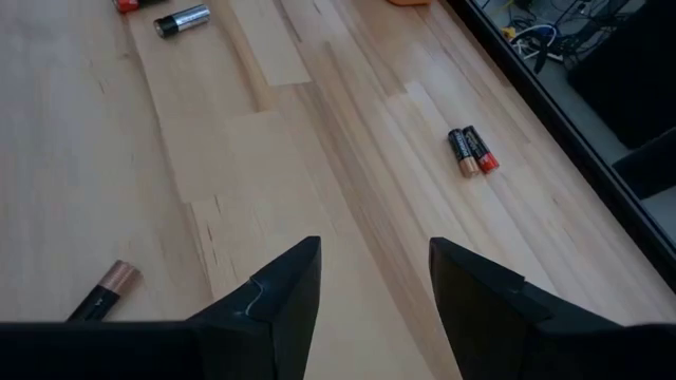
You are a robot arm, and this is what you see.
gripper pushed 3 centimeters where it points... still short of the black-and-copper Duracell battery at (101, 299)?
yes
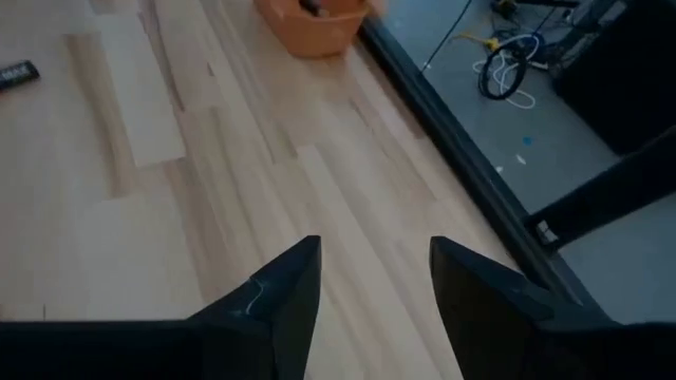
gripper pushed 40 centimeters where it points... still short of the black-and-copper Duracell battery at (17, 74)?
no
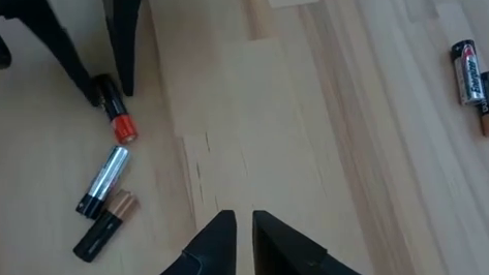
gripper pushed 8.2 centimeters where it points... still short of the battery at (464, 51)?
yes
